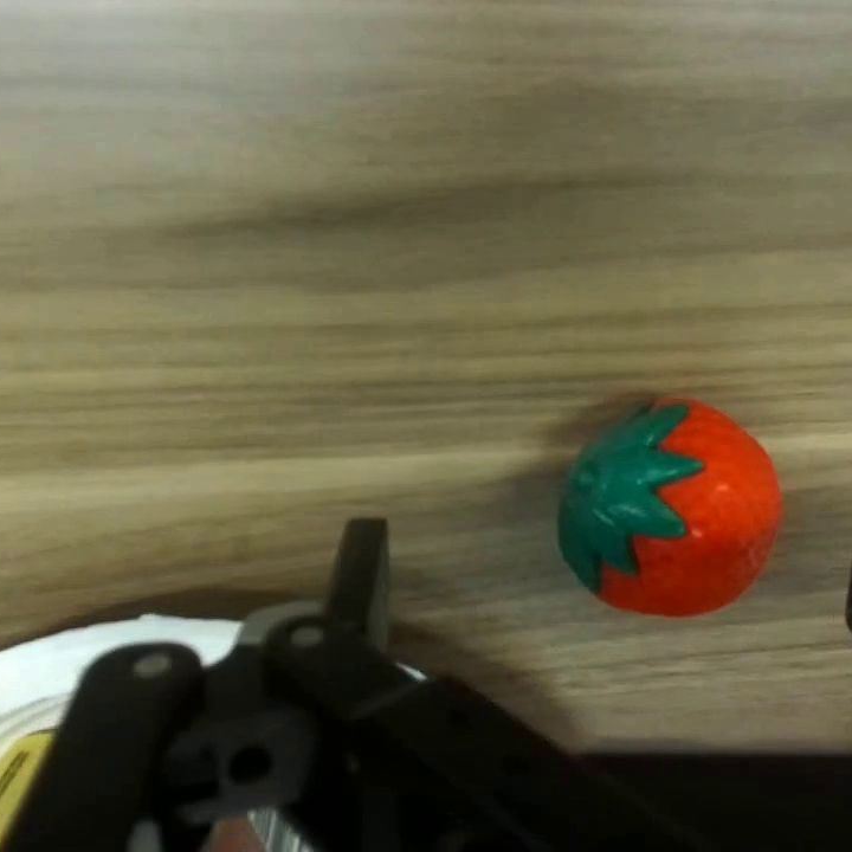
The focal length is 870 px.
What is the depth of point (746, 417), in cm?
19.8
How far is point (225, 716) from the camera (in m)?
0.109
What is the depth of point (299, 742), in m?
0.113
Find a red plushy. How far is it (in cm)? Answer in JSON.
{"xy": [715, 534], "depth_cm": 16.3}
